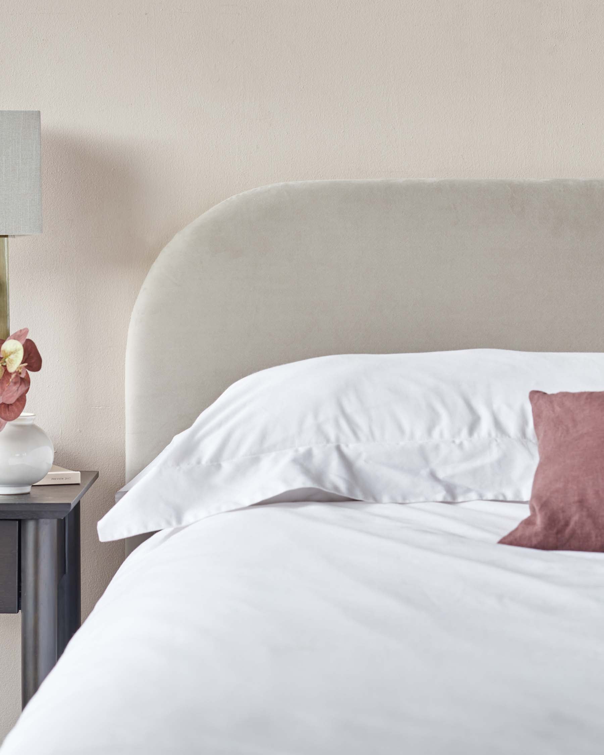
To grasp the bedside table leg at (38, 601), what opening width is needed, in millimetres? Around 64 mm.
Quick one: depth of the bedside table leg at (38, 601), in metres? Around 1.940 m.
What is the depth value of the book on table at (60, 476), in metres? Around 2.125 m.
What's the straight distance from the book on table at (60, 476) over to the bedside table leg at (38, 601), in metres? Around 0.280 m.
